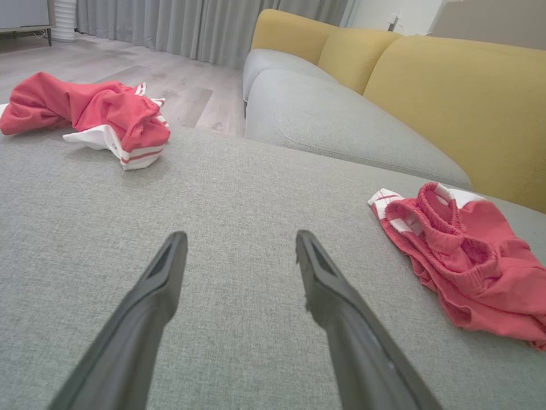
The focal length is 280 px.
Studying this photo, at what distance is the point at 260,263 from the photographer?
0.219 metres

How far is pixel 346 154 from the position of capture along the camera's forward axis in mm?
672

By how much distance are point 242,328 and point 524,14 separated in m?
1.624

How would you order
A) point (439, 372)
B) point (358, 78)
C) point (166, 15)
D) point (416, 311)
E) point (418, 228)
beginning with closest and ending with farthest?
point (439, 372)
point (416, 311)
point (418, 228)
point (358, 78)
point (166, 15)

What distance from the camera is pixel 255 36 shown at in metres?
2.636

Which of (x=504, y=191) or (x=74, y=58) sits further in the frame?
(x=74, y=58)

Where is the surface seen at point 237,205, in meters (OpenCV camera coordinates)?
(-0.035, 0.000, 0.272)

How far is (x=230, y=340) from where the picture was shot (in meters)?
0.166

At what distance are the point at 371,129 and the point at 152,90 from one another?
1.631m

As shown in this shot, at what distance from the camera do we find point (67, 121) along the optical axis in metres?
0.323

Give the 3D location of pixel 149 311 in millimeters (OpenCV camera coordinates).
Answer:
(-32, 27, 67)

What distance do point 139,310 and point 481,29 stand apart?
5.945 ft

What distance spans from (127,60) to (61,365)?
9.672 ft

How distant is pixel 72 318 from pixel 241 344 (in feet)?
0.336

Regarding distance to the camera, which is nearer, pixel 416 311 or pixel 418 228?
pixel 416 311

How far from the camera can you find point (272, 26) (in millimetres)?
2535

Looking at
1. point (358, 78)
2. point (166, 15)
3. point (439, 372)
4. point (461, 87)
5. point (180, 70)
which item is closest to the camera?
point (439, 372)

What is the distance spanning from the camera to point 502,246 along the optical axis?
0.274 meters

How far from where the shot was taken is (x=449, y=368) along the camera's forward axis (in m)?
0.197

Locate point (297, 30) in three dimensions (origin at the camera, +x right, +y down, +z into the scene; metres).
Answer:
(0.210, -1.544, 2.539)

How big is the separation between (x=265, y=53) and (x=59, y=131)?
2.194m

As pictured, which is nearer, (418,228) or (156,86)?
(418,228)

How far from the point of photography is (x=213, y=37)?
3281 mm
